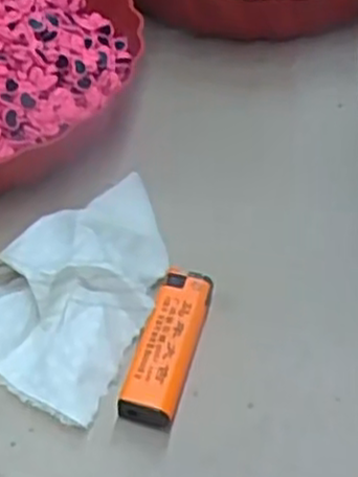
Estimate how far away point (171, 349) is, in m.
0.346
